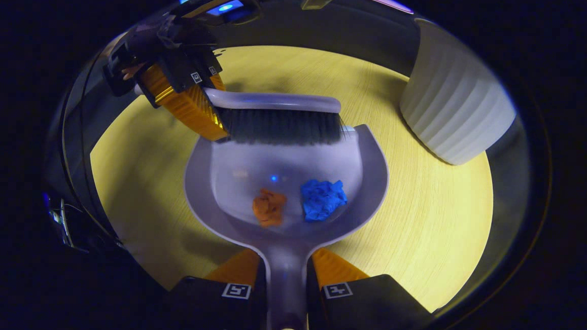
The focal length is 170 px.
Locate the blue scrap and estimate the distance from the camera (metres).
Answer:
(322, 197), 0.140 metres

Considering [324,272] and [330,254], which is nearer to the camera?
[324,272]

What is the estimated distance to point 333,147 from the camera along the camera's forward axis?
0.541ft

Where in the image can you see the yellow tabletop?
[441, 230]

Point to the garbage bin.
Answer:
[454, 114]

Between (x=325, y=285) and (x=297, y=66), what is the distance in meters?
0.396

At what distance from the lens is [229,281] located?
6.6cm

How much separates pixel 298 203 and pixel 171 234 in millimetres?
155

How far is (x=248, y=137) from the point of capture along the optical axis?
16.9 centimetres

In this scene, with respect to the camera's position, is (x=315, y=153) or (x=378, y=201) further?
(x=315, y=153)

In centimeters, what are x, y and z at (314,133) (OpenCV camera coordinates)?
(2.2, -3.7, 16.6)

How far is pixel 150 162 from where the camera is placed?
18.4 cm

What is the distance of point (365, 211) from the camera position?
0.118m

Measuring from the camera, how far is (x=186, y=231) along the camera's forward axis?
13.5cm

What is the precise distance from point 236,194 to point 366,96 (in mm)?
262

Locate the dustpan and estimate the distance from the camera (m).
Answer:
(198,190), 0.133 m

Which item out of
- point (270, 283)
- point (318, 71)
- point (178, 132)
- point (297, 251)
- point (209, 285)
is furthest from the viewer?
point (318, 71)

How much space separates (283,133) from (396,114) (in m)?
0.192

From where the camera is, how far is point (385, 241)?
12.7 cm

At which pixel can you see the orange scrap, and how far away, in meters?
(269,207), 0.141 meters

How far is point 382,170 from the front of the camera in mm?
130

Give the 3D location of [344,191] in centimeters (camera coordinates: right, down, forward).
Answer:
(4.9, 2.8, 14.7)
